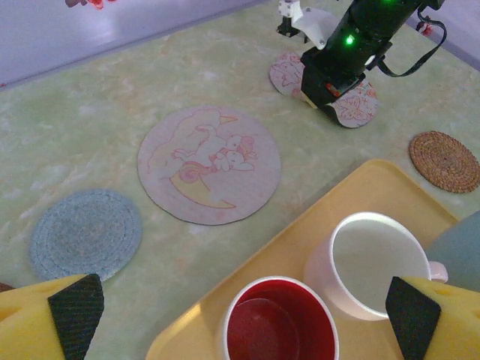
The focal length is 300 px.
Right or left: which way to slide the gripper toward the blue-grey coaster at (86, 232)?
left
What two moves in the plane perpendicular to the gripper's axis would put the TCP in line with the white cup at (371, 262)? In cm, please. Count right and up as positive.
12.1, -13.3
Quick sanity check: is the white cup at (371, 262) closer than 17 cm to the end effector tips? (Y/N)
N.
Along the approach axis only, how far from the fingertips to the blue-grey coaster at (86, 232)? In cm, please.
16.5
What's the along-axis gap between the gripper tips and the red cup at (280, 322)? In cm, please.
10.8
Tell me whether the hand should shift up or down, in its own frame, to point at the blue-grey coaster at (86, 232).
down
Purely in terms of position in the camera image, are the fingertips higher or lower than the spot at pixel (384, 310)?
Higher.
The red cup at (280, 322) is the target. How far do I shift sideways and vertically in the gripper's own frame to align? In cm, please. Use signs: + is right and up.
3.5, -18.1
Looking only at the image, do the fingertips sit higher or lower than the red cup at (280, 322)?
Higher.
